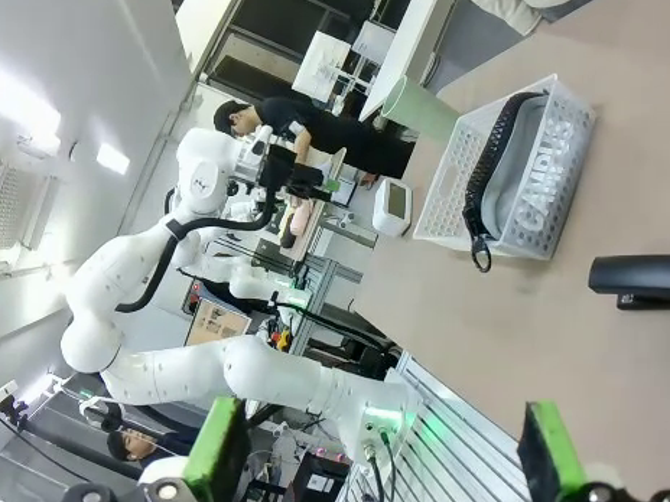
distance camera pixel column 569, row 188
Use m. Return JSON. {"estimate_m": 0.548}
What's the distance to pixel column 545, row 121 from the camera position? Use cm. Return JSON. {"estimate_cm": 52.7}
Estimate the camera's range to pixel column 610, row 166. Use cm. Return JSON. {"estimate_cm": 50.2}
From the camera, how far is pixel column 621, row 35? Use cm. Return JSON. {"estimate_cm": 54.9}
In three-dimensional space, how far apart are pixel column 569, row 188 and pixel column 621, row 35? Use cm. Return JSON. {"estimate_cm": 22.0}
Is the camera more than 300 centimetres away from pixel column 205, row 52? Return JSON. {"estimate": true}
